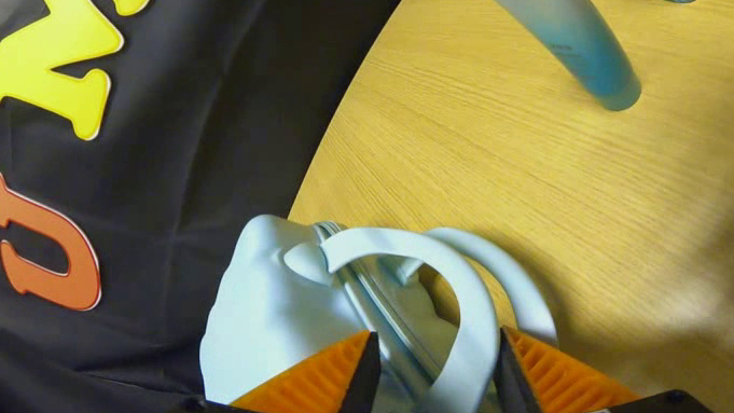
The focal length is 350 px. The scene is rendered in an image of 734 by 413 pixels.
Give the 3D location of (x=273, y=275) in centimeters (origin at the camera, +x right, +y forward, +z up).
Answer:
(-4.6, 15.9, -3.8)

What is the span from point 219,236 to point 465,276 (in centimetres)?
50.3

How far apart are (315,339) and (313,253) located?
0.170 feet

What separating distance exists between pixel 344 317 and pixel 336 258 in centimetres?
3.3

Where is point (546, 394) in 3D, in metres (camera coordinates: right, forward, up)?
(0.045, 0.070, -0.059)

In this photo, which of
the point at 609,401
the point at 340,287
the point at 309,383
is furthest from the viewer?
the point at 340,287

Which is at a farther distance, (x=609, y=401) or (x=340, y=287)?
(x=340, y=287)

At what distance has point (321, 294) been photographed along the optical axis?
0.521 ft

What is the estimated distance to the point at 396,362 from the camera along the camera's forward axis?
12.9 centimetres

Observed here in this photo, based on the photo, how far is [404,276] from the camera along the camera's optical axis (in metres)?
0.183

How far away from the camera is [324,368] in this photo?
9.8 centimetres

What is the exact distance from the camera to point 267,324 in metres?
0.139

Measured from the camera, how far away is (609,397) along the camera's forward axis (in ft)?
0.200

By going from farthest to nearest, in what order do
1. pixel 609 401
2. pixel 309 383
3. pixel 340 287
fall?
pixel 340 287 > pixel 309 383 > pixel 609 401

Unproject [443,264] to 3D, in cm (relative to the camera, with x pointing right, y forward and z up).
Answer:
(3.1, 13.7, -2.8)

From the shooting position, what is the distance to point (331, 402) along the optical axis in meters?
0.079

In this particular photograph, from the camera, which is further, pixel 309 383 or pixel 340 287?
pixel 340 287

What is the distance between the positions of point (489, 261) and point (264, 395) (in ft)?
0.372

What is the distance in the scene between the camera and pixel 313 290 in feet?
0.522

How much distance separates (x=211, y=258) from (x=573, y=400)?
1.928 ft

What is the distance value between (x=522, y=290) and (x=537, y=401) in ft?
0.243

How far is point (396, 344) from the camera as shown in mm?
138
